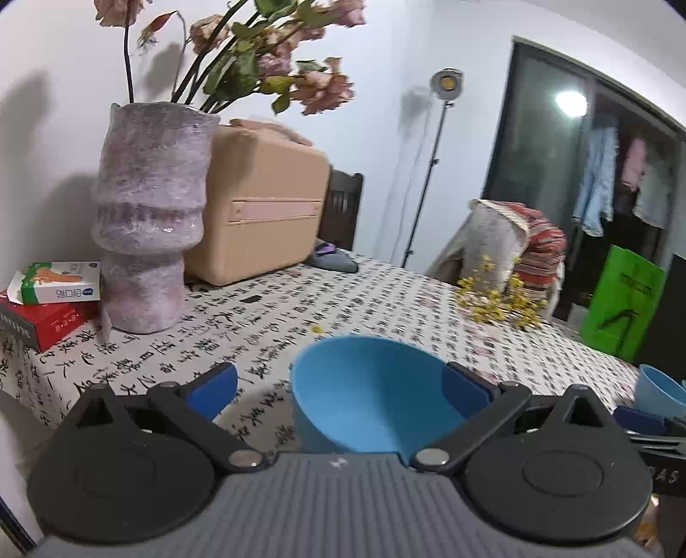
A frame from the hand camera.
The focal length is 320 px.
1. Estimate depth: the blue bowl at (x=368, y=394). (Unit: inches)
11.3 in
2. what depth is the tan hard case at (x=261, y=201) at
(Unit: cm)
46.2 cm
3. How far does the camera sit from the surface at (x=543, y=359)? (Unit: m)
0.503 m
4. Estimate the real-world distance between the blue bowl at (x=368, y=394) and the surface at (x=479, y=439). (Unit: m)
0.231 m
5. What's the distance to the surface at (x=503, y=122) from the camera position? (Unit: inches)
70.1 in
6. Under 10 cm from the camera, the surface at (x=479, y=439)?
Yes
